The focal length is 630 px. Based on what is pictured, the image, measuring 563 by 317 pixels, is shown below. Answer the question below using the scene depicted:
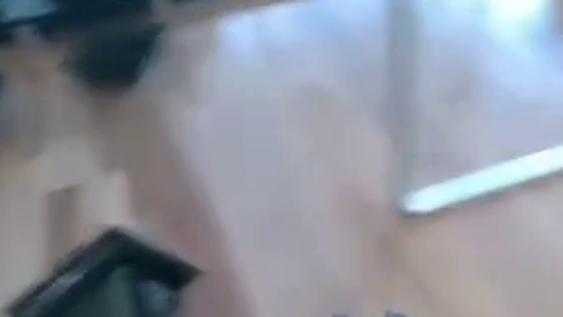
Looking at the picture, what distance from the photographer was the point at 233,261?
291 mm

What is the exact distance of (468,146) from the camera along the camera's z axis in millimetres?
335

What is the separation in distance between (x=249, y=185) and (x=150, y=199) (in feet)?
0.173

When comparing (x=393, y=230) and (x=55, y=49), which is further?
(x=55, y=49)

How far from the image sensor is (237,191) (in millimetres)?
333

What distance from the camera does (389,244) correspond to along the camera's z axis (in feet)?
0.938

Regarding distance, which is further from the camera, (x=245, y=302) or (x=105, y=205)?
(x=105, y=205)

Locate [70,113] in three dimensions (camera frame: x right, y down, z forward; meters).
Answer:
(-0.136, -0.028, 0.423)

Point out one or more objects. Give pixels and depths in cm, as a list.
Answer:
- square plate (103, 298): 27.1 cm

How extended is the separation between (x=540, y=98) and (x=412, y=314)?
175 mm

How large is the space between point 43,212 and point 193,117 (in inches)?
4.19

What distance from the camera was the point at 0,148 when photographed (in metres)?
0.400

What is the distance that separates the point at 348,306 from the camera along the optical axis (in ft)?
0.851

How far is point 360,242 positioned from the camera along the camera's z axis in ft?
0.947

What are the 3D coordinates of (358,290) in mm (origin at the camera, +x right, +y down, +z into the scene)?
(33, 57, 266)

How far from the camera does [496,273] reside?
0.861 ft
